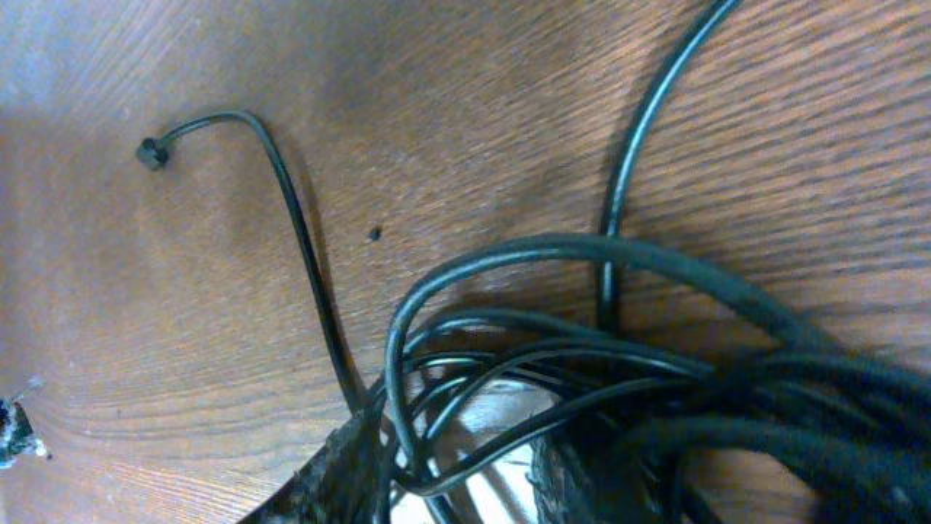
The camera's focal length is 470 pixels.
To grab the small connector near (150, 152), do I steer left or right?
left

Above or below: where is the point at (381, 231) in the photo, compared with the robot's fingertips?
above

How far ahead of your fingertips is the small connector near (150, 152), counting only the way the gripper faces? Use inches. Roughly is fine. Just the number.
5

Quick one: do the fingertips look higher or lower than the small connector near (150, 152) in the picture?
lower

